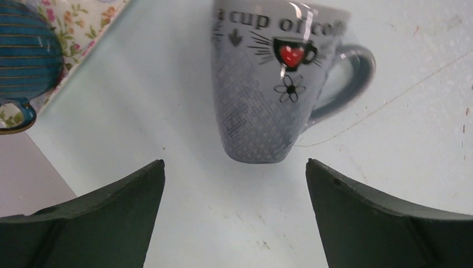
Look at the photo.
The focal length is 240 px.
Q1. If the camera were level and pointing due south, would the handle @ (352,52) be toward the east or west?
A1. west

Q2. A tray lid slides in from the camera's right side. Which is hidden last: the handle @ (352,52) or the blue patterned mug @ (30,44)?
A2. the blue patterned mug

Q3. If a tool sweeps the grey mug @ (278,49) leftward in the camera image, does the grey mug @ (278,49) get closer to the blue patterned mug @ (30,44)?
A3. yes

Q4. If the true camera distance of the grey mug @ (278,49) were mistakenly recorded as the distance of the blue patterned mug @ (30,44), would the recorded value for the blue patterned mug @ (30,44) be too low or too high?
A4. too low

Q5. If this photo were converted to a disparity image with closer points shown lighter, which would be darker, the blue patterned mug @ (30,44) or the grey mug @ (278,49)?
A5. the blue patterned mug

